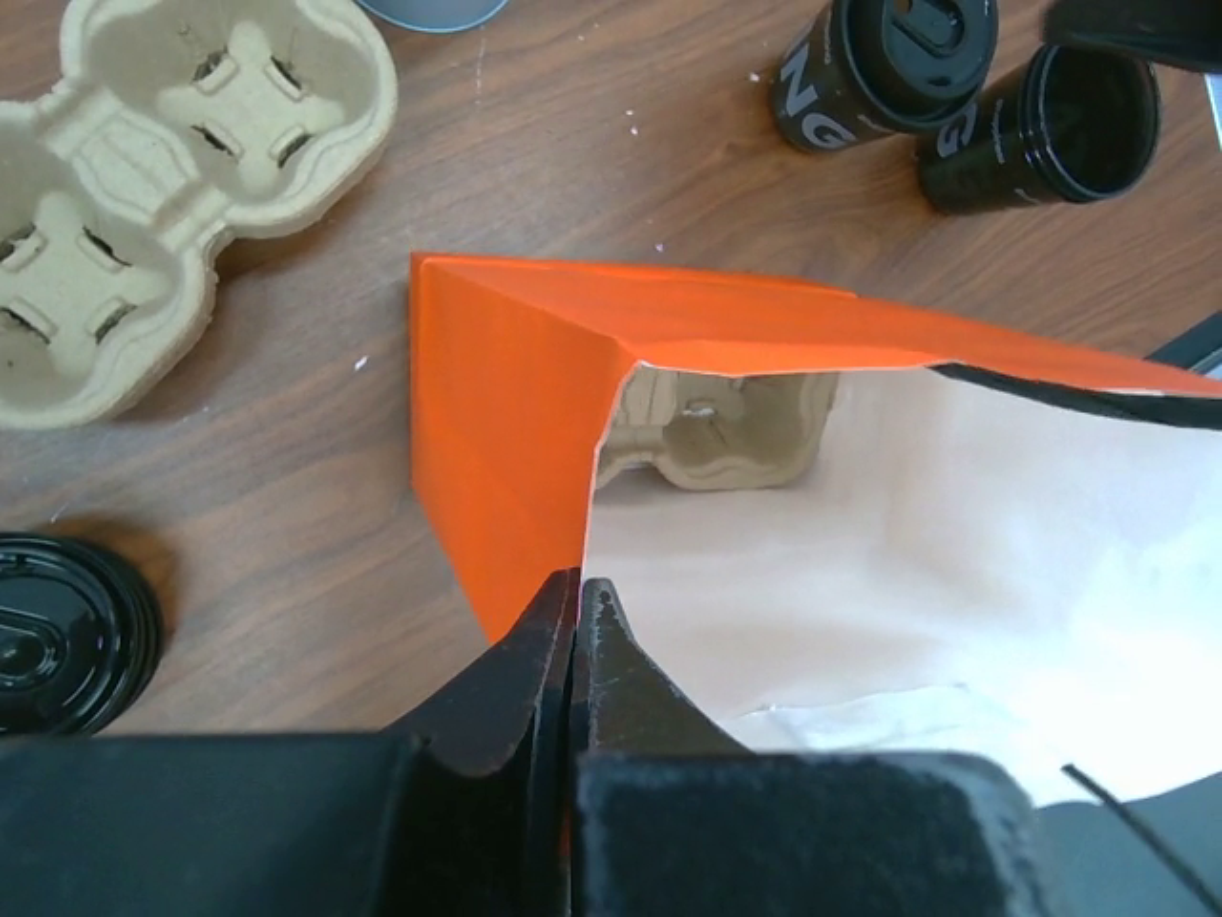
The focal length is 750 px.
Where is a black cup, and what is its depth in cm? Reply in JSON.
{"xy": [1066, 128], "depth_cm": 43.6}
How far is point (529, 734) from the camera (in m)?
0.074
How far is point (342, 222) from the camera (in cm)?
36.3
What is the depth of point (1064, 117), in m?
0.434
